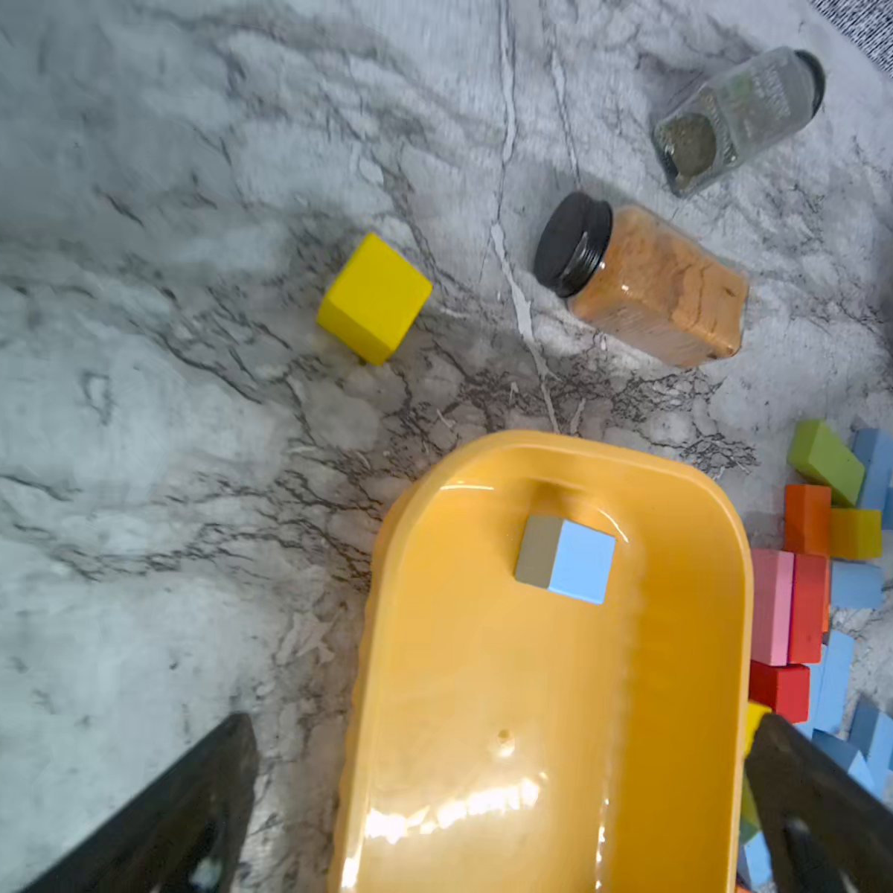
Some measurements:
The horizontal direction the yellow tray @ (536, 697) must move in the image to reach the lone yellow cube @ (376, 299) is left.
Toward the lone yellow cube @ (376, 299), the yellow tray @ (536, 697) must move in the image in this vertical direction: up.
